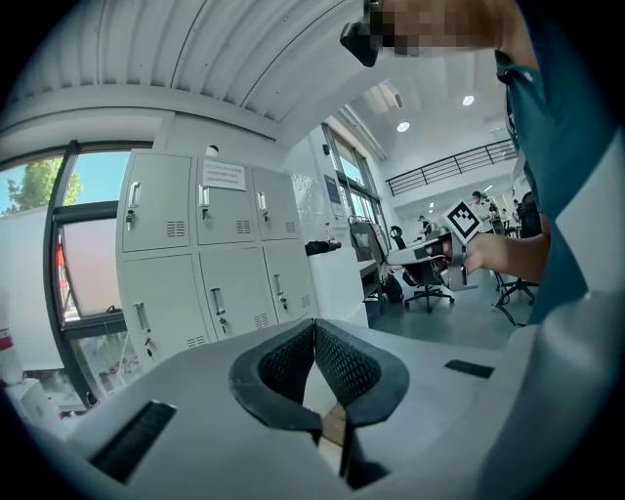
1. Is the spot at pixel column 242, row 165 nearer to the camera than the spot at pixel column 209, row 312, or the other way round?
The spot at pixel column 209, row 312.
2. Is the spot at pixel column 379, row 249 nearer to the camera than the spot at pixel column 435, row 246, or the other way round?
The spot at pixel column 435, row 246.
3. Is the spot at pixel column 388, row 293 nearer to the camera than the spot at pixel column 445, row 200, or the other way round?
The spot at pixel column 388, row 293.
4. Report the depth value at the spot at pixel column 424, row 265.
About 261mm.
